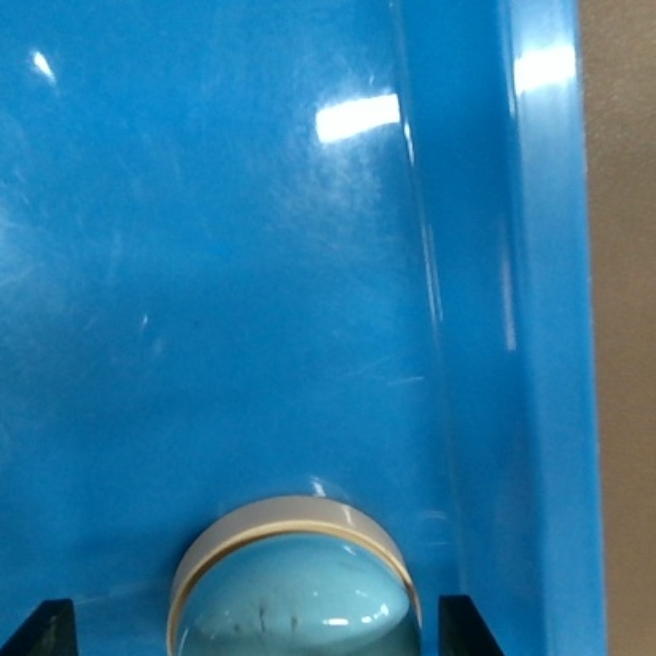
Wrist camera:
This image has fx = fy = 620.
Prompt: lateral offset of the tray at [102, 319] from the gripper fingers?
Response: 34 mm left

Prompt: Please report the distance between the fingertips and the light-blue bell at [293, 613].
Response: 37 mm

